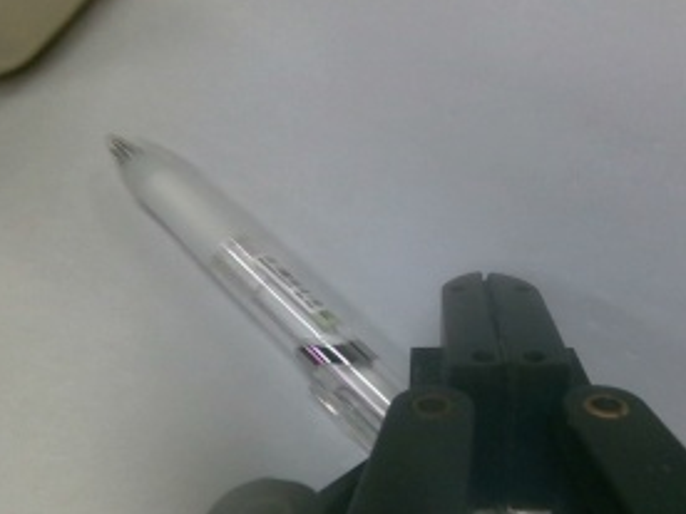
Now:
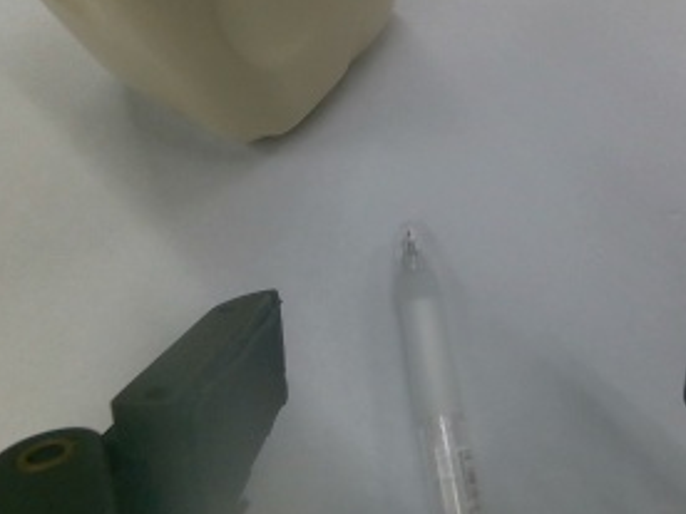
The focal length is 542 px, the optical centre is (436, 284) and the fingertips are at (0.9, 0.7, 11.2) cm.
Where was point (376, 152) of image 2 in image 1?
[119, 71]
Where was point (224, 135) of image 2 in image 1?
out of view
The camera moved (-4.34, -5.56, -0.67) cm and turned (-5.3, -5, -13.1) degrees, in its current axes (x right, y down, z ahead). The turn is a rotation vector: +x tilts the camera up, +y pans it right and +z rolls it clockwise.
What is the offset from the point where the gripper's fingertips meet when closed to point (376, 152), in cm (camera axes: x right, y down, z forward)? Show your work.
Same point in image 1: (119, 71)
Lens distortion: small
Without the rotation = (119, 71) rotated by (5.3, 5, 13.1) degrees = (227, -41)
Shift in y = -41 − 152 = -193 px
Pixels from centre = -41 − 284 = -325 px
Depth = (focal length × move down − pixels from centre × move ahead) ÷ shift = (542 × (-5.56) − (-325) × (-0.67)) ÷ (-193) = (-3013.52 − 217.75) ÷ (-193) = -3231.27 ÷ (-193) = 16.7 cm
Right of the camera = (x − centre x) × depth ÷ focal length = (376 − 436) × 16.7 ÷ 542 = -1.8 cm
Down from the camera = (y − centre y) × depth ÷ focal length = (152 − 284) × 16.7 ÷ 542 = -4.1 cm
Offset = (right, down, depth) − fingertips = (-1.8, -4.1, 16.7) − (0.9, 0.7, 11.2) = (-2.7, -4.8, 5.5) cm
Between the fingers? no
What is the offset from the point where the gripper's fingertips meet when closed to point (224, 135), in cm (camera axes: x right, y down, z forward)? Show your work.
Same point in image 1: out of view, so can't triangulate
Estimated depth ≈ 16.2 cm
Right of the camera = (x − centre x) × depth ÷ focal length = (224 − 436) × 16.2 ÷ 542 = -6.3 cm
Down from the camera = (y − centre y) × depth ÷ focal length = (135 − 284) × 16.2 ÷ 542 = -4.5 cm
Offset = (right, down, depth) − fingertips = (-6.3, -4.5, 16.2) − (0.9, 0.7, 11.2) = (-7.2, -5.2, 5.0) cm
Between the fingers? no
